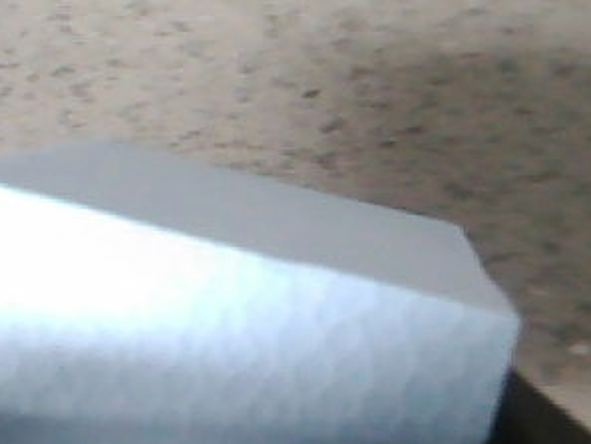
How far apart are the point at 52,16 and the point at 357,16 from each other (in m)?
0.081

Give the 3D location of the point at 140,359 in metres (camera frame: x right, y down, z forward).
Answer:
(-0.016, 0.014, 0.098)

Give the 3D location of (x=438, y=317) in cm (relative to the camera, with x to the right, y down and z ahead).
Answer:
(1.4, 0.9, 9.7)

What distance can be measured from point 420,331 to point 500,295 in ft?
0.043

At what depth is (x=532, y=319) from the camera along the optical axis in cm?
23.6

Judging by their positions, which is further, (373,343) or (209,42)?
(209,42)

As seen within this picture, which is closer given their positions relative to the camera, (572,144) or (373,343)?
(373,343)

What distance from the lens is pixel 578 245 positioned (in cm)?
23.5

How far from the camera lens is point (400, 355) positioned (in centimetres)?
9.8

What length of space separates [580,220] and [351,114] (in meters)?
0.057

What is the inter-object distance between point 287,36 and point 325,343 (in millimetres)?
159

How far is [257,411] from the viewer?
0.322ft

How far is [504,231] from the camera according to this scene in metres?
0.238

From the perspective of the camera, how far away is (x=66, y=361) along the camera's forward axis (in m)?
0.099

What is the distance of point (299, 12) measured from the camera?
0.245 metres

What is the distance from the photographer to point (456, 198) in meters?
0.239

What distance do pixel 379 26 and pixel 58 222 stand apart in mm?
159

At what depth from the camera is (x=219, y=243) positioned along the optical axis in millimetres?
97

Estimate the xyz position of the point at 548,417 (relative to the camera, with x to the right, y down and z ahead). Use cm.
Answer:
(2.4, 1.9, 10.1)

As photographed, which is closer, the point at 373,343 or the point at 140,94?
the point at 373,343

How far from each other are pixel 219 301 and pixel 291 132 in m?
0.151
